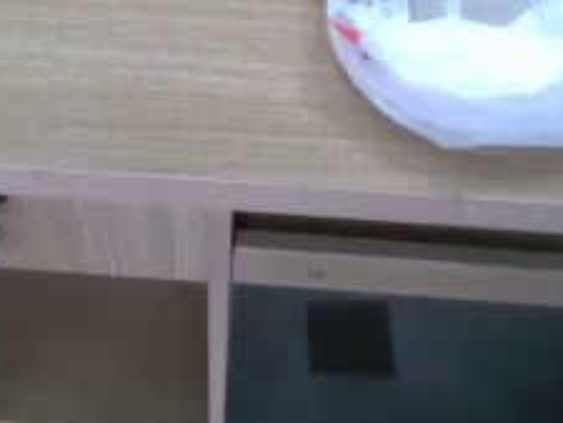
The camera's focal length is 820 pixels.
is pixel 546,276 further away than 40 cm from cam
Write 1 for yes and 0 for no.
1
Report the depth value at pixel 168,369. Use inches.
38.8 in.
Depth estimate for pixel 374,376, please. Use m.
1.141 m.
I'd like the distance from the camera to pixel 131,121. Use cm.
44.6 cm.
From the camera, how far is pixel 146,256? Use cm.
52.9 cm.
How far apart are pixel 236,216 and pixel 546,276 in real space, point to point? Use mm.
200 mm.
